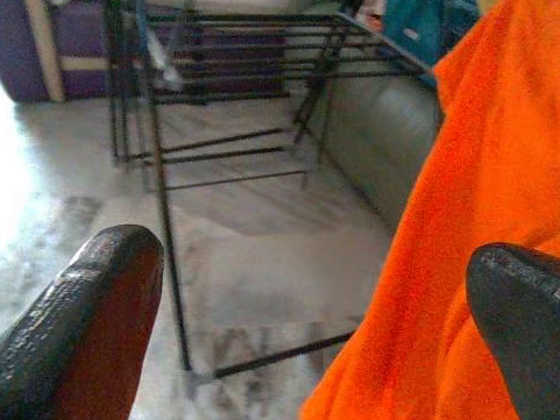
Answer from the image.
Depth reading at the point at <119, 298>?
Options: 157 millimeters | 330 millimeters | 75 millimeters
75 millimeters
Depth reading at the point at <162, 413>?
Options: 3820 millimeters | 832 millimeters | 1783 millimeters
832 millimeters
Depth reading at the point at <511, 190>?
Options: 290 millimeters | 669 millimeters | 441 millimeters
290 millimeters
